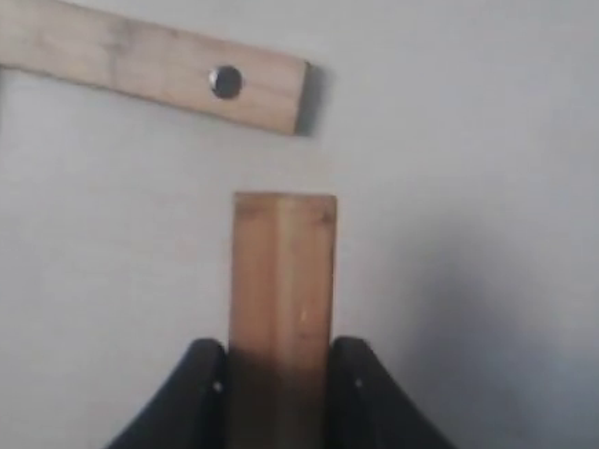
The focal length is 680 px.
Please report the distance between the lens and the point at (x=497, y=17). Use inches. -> About 6.6 in
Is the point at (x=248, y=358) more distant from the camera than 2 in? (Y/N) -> Y
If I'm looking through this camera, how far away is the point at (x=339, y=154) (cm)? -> About 17.2 cm
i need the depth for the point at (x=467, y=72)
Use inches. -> About 6.6 in
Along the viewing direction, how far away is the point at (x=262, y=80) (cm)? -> About 16.4 cm
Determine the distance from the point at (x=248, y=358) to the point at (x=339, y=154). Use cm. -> About 8.0 cm
